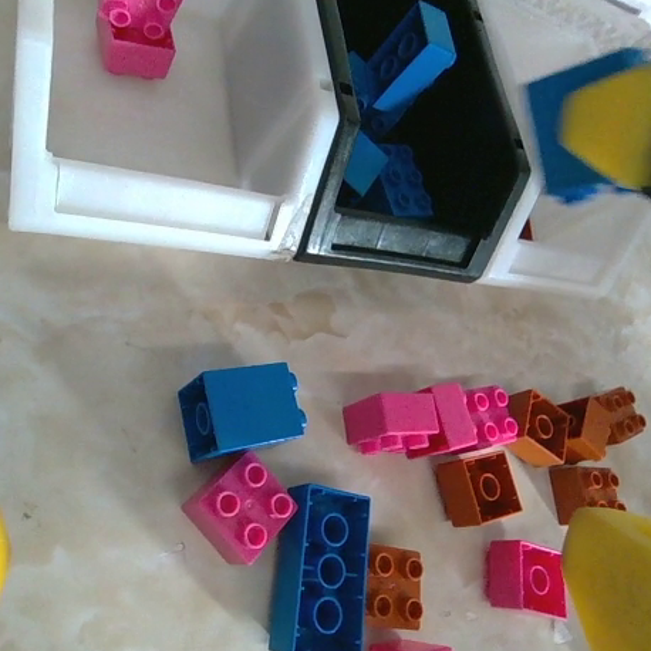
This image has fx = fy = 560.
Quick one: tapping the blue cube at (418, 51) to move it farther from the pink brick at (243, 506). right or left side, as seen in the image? left
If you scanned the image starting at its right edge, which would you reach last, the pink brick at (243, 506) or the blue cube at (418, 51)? the pink brick
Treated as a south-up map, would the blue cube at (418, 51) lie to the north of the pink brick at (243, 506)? no
